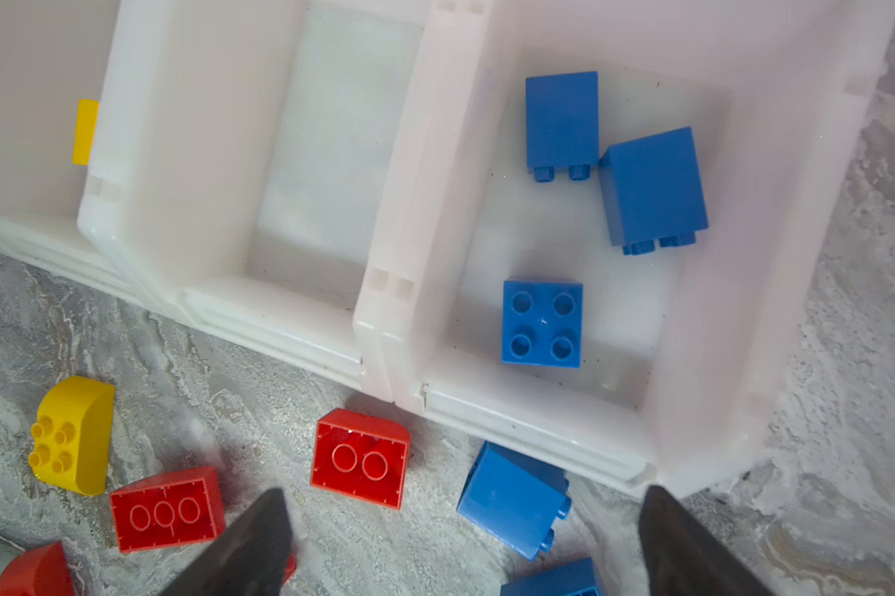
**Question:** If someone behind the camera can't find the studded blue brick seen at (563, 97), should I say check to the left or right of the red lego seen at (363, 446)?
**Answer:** Right

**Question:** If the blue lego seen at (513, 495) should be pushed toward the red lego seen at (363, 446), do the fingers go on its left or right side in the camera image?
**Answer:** Right

